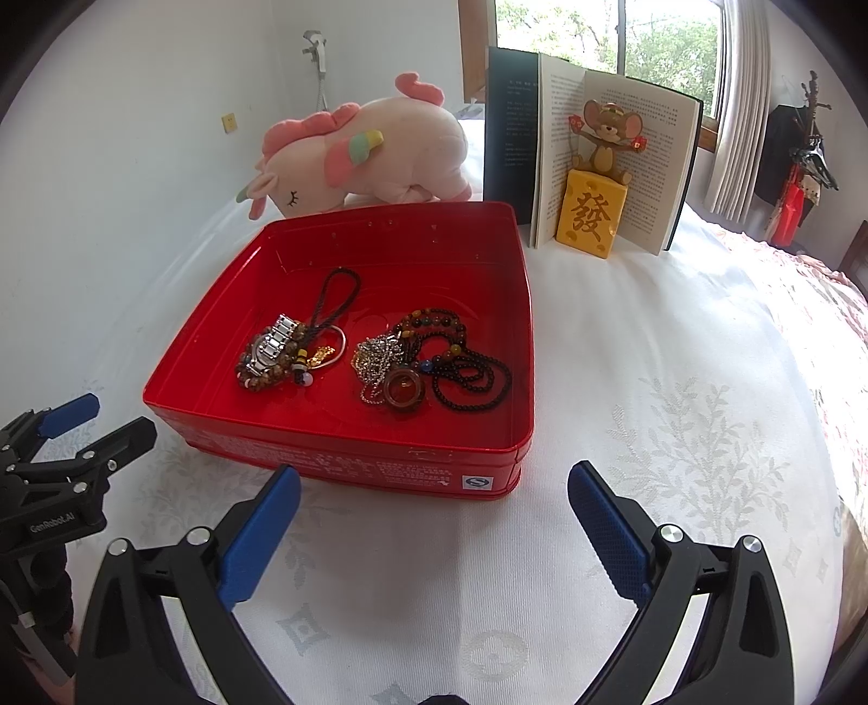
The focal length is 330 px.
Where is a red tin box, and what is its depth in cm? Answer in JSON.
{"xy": [337, 456], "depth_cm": 15.4}
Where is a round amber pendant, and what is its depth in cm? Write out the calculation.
Pixel: (400, 391)
Edge pixels: (384, 379), (422, 399)
Apparent span = √((422 - 384)² + (399 - 379)²) = 43 px
Physical span ≈ 2.9 cm
Distance = focal length · physical span / apparent span = 330 · 2.9 / 43 = 22.3 cm
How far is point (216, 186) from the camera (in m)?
1.047
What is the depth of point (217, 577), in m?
0.053
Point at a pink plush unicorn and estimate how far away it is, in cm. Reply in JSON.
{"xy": [369, 152], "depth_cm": 33.1}
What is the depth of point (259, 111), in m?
1.092
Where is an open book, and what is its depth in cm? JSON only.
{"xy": [664, 128], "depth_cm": 21.2}
